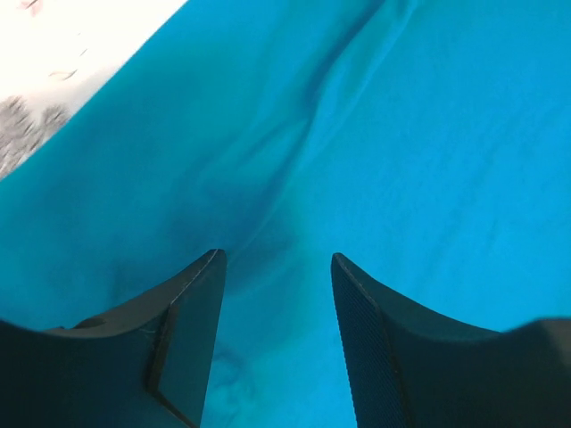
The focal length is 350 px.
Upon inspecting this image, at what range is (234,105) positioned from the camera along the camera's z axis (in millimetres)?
140

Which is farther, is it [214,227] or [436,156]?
[436,156]

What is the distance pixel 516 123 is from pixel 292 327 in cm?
16.7

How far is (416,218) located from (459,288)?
69mm

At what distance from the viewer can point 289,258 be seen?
174 mm

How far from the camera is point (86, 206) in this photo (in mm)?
133

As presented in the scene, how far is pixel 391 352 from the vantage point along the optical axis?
6.7cm

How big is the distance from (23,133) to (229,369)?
0.14 metres

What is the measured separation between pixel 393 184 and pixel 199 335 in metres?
0.12

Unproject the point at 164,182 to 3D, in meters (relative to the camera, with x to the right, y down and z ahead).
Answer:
(-0.046, -0.014, 0.140)

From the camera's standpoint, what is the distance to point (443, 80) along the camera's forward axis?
0.549 ft

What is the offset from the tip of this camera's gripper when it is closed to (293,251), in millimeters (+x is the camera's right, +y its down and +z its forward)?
(9, -1, 23)

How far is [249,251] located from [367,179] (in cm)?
6.7

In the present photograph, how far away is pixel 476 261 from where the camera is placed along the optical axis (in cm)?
22.0

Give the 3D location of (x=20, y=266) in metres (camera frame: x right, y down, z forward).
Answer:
(-0.099, 0.019, 0.133)

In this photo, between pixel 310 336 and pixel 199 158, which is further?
pixel 310 336

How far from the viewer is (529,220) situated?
8.80 inches

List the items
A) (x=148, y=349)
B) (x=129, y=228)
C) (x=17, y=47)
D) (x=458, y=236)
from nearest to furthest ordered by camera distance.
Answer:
(x=148, y=349) < (x=17, y=47) < (x=129, y=228) < (x=458, y=236)

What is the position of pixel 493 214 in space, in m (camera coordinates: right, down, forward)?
(0.131, -0.002, 0.211)

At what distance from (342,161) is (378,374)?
108 mm

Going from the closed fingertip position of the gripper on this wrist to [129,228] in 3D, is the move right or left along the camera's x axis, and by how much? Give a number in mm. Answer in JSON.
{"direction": "left", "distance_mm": 59}

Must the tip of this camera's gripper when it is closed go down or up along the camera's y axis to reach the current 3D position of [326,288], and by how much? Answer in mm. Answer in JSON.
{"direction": "down", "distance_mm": 20}

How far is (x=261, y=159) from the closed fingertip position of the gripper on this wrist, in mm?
43

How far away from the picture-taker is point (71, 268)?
0.459 feet

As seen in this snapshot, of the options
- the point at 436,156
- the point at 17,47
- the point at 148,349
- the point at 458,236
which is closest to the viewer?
the point at 148,349

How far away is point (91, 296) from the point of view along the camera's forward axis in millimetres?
147

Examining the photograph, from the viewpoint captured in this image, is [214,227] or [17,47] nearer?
[17,47]
